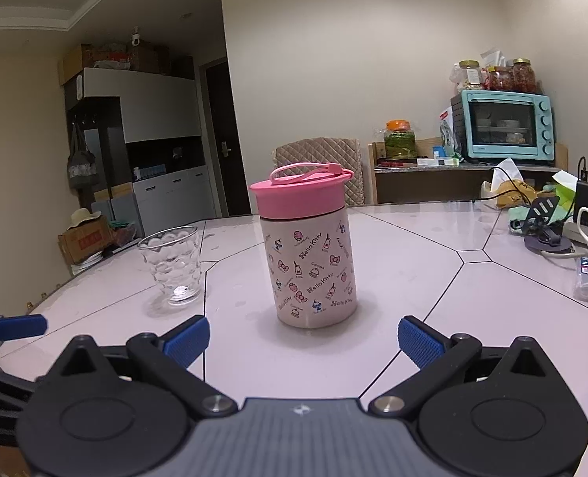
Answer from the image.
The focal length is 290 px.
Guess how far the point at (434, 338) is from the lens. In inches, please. About 4 in from the camera.
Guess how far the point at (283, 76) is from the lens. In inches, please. About 50 in from the camera.
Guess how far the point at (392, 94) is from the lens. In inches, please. About 46 in from the camera.
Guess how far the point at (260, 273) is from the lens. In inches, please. About 15 in from the camera.
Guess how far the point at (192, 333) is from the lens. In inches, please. About 4 in from the camera.
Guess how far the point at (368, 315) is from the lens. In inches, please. About 11 in from the camera.
